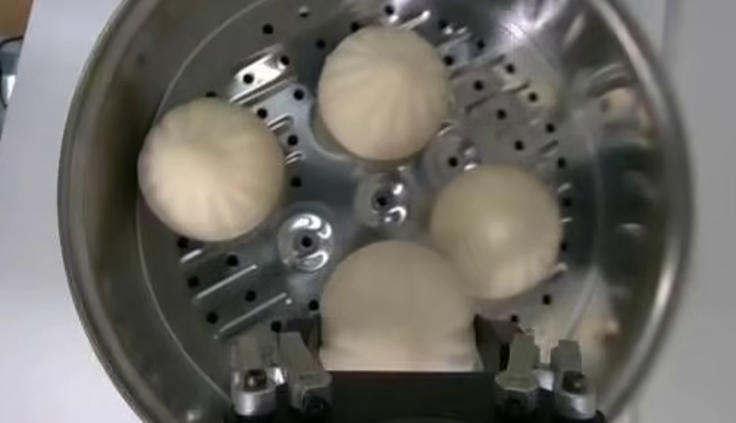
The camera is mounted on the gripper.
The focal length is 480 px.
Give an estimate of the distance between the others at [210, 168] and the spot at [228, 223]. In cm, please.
approx. 3.2 centimetres
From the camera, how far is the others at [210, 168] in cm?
approx. 23.9 centimetres
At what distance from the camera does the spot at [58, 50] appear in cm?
approx. 43.0 centimetres
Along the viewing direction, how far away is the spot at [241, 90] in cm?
approx. 28.8 centimetres
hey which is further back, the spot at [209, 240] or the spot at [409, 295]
the spot at [209, 240]
